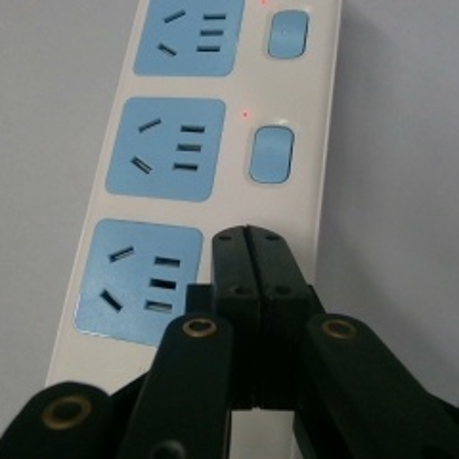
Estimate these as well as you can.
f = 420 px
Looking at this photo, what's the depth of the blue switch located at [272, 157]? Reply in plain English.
The depth is 0.120 m.
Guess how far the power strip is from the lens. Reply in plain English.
Roughly 0.124 m from the viewpoint.
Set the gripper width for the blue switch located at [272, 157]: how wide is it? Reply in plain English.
Around 0.010 m across.
